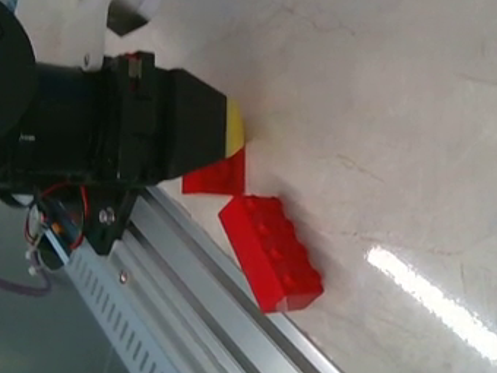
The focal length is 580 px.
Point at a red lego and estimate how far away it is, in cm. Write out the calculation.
Position in the image: (284, 280)
Opposite edges: (246, 196), (298, 309)
Apparent size = √((298 − 246)² + (309 − 196)²) = 124 px
Real size ≈ 6.5 cm
Depth = focal length × real size ÷ apparent size = 580 × 6.5 ÷ 124 = 30.4 cm
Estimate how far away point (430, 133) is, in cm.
27.0
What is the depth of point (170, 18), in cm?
43.4
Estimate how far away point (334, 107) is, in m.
0.31
